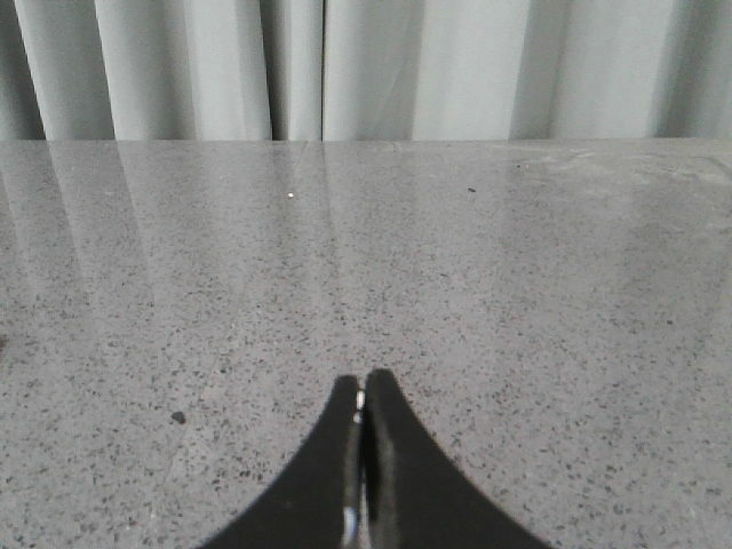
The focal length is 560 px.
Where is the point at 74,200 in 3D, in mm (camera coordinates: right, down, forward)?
(-244, -52, 482)

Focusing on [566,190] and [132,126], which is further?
[132,126]

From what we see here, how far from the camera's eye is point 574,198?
1.590 feet

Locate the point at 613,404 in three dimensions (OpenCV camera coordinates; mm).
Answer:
(108, 61, 243)

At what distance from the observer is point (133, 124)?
2.218ft

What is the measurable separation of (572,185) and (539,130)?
0.20 m

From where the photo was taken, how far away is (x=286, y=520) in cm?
6.6

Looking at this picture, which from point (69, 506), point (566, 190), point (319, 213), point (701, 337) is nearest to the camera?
point (69, 506)

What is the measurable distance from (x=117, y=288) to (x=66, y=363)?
75 mm

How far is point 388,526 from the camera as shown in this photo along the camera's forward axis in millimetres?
67

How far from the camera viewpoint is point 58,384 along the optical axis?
0.842 ft

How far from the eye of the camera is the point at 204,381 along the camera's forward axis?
0.26 metres

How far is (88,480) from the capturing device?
8.14 inches

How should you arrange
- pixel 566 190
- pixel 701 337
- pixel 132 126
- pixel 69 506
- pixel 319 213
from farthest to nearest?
1. pixel 132 126
2. pixel 566 190
3. pixel 319 213
4. pixel 701 337
5. pixel 69 506

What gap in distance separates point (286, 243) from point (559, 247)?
19.1 centimetres

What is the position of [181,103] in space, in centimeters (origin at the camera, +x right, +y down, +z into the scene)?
(-22.1, -19.3, 69.1)

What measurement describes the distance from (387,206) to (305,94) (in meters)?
0.25

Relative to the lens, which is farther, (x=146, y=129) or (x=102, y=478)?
(x=146, y=129)

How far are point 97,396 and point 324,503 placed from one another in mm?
214

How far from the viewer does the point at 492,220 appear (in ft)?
1.44

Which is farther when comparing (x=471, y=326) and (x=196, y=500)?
(x=471, y=326)

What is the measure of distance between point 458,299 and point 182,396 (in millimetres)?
160

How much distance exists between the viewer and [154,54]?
65.9 cm
